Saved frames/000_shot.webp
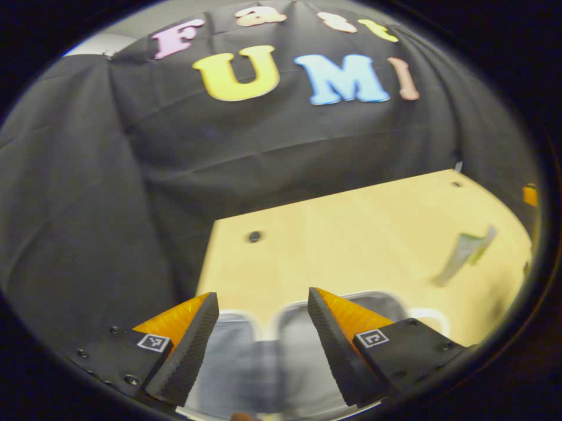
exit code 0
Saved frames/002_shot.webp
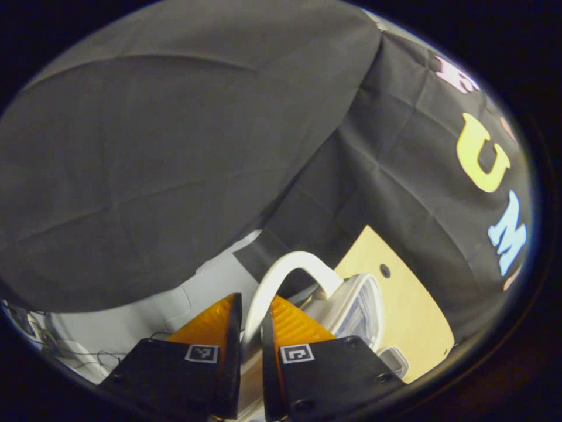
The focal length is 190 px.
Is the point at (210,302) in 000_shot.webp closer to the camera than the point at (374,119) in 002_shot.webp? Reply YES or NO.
YES

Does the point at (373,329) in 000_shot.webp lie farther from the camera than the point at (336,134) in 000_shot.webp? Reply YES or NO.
NO

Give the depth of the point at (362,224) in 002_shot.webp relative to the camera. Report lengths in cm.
About 87.0 cm

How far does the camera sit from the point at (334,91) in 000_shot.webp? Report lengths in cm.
About 63.4 cm

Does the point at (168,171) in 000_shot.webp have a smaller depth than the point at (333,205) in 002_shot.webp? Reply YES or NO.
YES

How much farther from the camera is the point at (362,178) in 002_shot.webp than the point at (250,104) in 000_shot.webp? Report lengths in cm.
15.6 cm

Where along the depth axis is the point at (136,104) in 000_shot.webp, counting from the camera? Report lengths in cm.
About 57.4 cm

